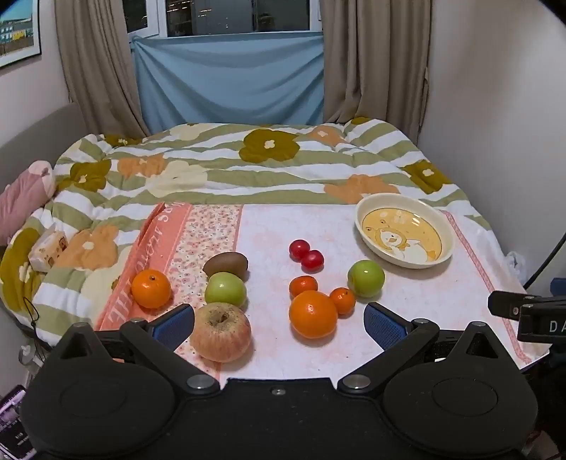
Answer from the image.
Q1. Is the camera more than 29 cm away from pixel x=279, y=262?
(A) No
(B) Yes
A1. (B)

Q2. Is the camera more than 290 cm away from pixel x=169, y=100?
(A) No
(B) Yes
A2. (A)

Q3. Is the camera more than 80 cm away from pixel x=144, y=148?
(A) Yes
(B) No
A3. (A)

Q4. Is the camera more than 80 cm away from pixel x=408, y=69?
(A) Yes
(B) No
A4. (A)

Q5. Is the camera more than 100 cm away from pixel x=82, y=298?
(A) Yes
(B) No
A5. (B)

Q6. Is the camera more than 200 cm away from pixel x=305, y=118?
(A) Yes
(B) No
A6. (B)

